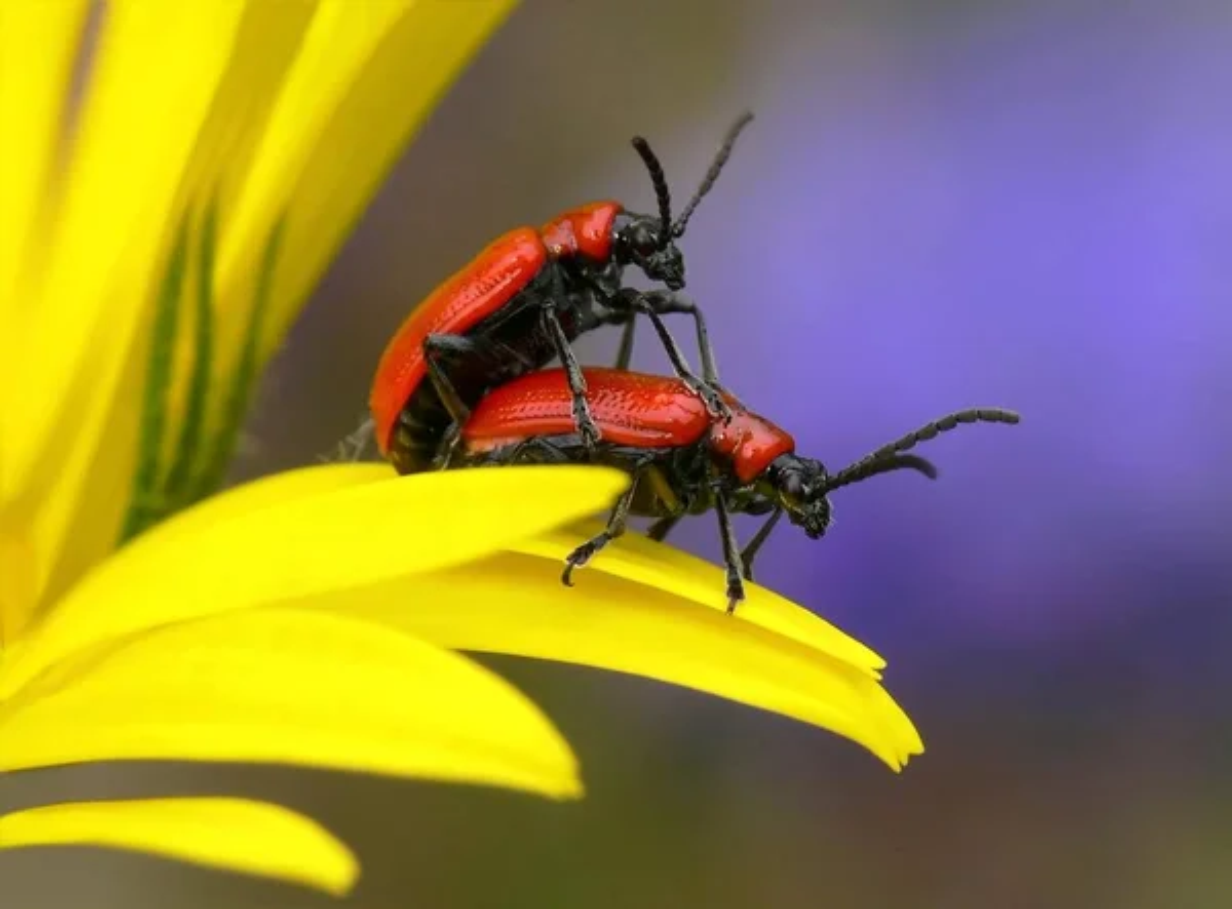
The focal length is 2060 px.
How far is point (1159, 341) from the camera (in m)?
0.056
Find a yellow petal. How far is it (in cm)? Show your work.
Position in the image: (647, 633)
Edges: (319, 600), (914, 727)
Span in pixels = √((914 − 319)² + (727 − 600)²) = 608 px
True span ≈ 1.2 cm
Depth = focal length × true span ÷ span in pixels = 2060 × 1.2 ÷ 608 = 4.1 cm
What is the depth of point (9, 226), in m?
0.046
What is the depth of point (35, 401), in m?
0.046
